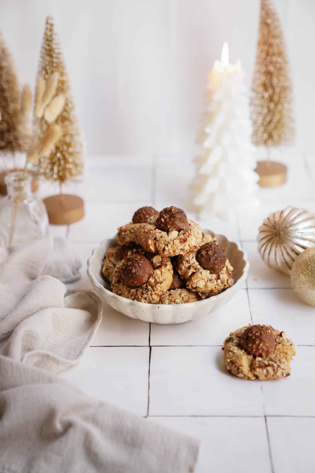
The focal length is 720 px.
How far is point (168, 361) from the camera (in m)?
0.607
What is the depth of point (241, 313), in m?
0.663
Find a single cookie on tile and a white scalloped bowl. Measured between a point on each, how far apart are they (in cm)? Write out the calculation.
Single cookie on tile: pixel (258, 353), depth: about 57.8 cm
White scalloped bowl: pixel (169, 309), depth: about 59.5 cm
Gap across the image: about 7.9 cm
Depth gap = 59.5 - 57.8 = 1.7 cm
Total distance = sqrt(gap across the image^2 + depth gap^2) = sqrt(7.9^2 + 1.7^2) = 8.1 cm
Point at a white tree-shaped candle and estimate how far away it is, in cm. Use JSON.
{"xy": [225, 145], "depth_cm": 80.4}
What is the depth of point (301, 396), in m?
0.568
